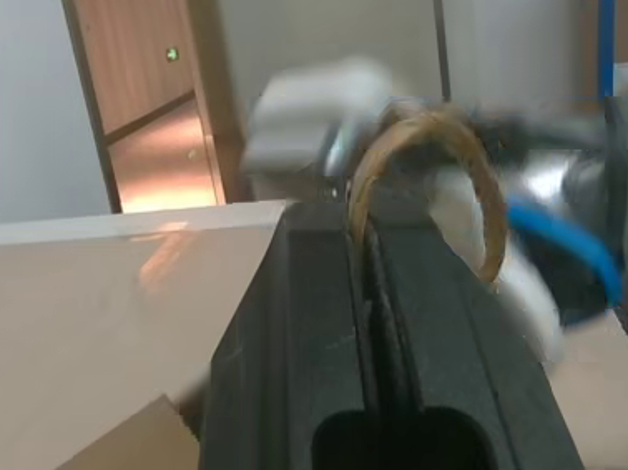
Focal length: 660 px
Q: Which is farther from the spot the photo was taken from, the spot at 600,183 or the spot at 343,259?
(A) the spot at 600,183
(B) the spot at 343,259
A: A
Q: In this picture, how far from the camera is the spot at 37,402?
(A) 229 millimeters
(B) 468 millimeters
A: B
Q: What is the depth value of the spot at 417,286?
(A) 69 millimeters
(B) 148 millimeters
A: A
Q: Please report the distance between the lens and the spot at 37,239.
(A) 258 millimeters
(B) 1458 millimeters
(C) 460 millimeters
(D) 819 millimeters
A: D
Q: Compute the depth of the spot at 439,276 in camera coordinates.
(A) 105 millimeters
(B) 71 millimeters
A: B
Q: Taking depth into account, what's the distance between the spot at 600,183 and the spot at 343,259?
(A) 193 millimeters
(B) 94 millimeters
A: A
